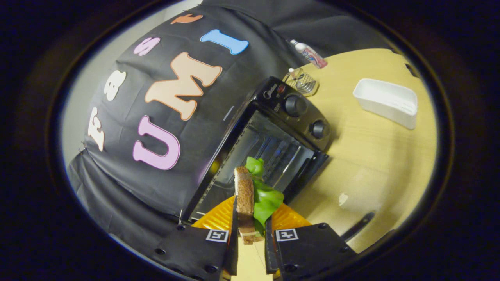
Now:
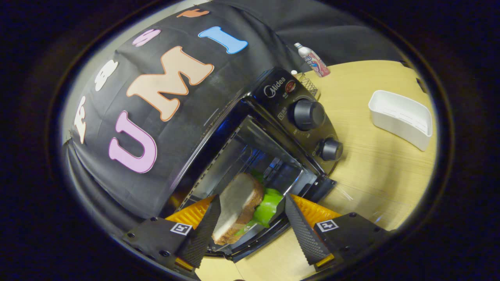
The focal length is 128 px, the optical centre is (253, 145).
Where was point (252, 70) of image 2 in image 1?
[257, 67]
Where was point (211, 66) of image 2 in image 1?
[220, 68]
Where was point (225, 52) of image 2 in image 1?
[229, 53]
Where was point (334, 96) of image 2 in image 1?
[330, 86]
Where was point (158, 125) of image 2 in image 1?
[179, 124]
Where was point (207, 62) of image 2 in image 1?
[215, 64]
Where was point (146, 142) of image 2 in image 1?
[170, 141]
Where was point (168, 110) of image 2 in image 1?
[187, 110]
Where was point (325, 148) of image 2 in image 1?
[315, 128]
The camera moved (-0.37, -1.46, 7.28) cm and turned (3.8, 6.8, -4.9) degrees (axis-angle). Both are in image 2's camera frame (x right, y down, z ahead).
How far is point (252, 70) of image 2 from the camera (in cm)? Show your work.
Match in image 1: (257, 67)
Lens distortion: too large to triangulate
Depth ≈ 59.1 cm
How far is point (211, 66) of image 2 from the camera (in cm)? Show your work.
Match in image 1: (220, 68)
Lens distortion: too large to triangulate
Depth ≈ 49.8 cm
